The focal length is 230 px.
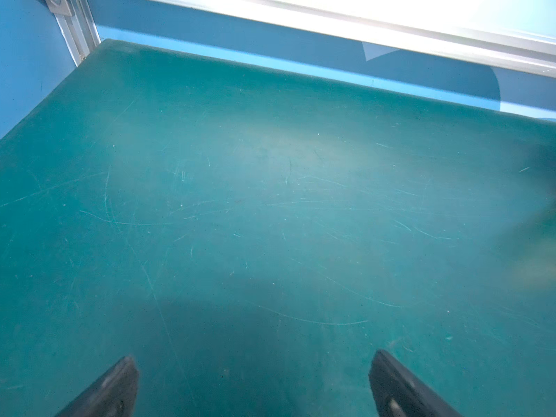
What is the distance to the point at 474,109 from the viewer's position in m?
0.40

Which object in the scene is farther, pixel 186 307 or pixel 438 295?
pixel 438 295

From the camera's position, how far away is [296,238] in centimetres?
20.0

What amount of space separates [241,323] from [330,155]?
0.643ft

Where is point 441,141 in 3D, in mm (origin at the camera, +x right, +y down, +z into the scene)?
(211, -81, 336)

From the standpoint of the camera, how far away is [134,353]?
12.9cm

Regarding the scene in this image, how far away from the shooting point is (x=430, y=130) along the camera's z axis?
1.136ft

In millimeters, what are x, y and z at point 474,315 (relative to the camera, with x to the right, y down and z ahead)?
(150, 77, 193)

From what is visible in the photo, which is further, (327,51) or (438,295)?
(327,51)

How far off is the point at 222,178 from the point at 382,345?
18.0 cm

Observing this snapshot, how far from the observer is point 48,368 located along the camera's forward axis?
0.11 metres

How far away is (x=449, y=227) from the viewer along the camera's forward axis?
0.803 feet

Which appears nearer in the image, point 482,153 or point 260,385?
point 260,385

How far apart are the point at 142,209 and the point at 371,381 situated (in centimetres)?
18.7

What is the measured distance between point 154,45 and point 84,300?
1.193 ft

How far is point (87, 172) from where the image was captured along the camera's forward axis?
194 mm

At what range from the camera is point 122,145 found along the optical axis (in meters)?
0.22

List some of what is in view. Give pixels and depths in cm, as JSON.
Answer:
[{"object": "table mat", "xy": [247, 217], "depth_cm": 20.3}]
